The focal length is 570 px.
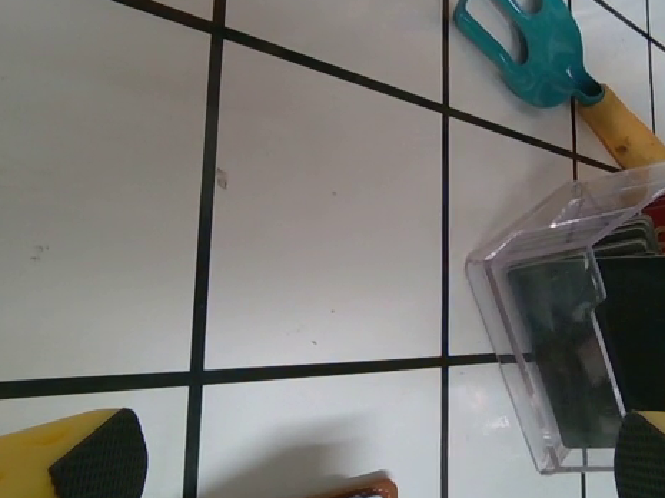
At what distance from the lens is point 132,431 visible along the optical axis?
0.094m

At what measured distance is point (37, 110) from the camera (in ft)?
0.452

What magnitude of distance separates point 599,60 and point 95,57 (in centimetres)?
27.5

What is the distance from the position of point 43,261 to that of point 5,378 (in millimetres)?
27

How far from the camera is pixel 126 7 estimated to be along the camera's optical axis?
152mm

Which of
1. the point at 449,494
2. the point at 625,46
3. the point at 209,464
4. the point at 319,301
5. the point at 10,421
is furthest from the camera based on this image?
the point at 625,46

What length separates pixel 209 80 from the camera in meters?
0.165

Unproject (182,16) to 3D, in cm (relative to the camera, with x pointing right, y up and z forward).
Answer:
(-4.2, 6.6, 16.1)

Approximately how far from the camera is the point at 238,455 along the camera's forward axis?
163 mm

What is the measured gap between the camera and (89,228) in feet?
0.470

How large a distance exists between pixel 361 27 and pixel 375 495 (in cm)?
16.0

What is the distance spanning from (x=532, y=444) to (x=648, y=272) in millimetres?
95

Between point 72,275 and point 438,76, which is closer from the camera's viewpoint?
point 72,275

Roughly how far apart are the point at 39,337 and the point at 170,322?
0.102 feet

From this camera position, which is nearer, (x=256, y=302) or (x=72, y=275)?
(x=72, y=275)

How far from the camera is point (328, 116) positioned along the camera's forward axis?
0.190 meters

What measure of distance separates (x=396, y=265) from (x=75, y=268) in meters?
0.106

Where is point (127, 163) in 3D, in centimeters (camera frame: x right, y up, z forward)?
(-5.3, 2.2, 15.0)

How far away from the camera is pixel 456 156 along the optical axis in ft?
0.749

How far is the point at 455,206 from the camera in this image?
0.740ft

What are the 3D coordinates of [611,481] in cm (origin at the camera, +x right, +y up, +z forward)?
(14.4, -12.0, 28.4)

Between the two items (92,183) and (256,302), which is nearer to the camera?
(92,183)

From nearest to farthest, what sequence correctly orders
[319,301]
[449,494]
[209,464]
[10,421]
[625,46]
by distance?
[10,421] → [209,464] → [319,301] → [449,494] → [625,46]
